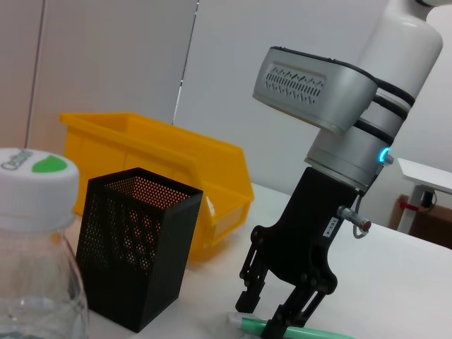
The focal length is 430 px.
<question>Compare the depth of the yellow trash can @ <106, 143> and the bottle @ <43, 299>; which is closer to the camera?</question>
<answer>the bottle</answer>
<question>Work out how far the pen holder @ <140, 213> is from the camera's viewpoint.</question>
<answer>approximately 32.9 cm</answer>
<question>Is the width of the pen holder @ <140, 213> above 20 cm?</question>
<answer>no</answer>
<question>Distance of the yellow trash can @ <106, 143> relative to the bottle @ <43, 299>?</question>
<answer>approximately 36.5 cm</answer>
